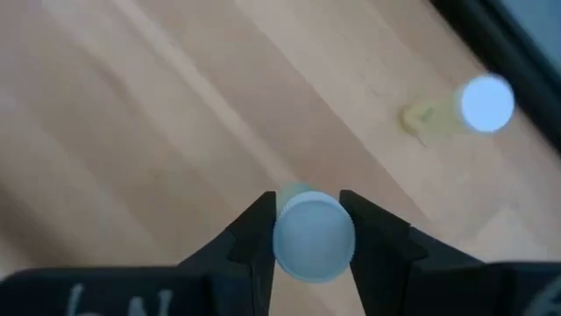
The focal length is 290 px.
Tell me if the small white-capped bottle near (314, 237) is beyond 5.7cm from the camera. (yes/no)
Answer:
yes
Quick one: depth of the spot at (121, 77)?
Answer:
17.6cm
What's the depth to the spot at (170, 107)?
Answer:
17.8cm
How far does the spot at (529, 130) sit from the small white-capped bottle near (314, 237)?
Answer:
19.5cm
